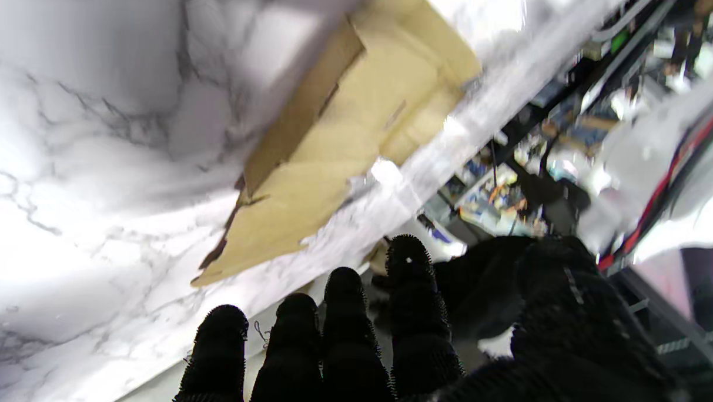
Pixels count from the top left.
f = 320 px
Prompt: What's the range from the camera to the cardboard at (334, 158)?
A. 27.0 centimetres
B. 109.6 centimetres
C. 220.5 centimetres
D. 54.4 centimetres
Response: A. 27.0 centimetres

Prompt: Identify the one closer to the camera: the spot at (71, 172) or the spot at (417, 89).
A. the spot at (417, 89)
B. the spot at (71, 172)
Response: B. the spot at (71, 172)

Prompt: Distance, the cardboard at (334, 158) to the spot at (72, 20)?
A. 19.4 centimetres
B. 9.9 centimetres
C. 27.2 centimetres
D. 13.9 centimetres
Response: A. 19.4 centimetres

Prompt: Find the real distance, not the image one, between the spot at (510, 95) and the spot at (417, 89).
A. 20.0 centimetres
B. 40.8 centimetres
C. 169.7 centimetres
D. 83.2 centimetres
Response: B. 40.8 centimetres

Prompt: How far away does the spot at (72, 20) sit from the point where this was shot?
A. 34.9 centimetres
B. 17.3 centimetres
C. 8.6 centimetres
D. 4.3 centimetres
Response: C. 8.6 centimetres

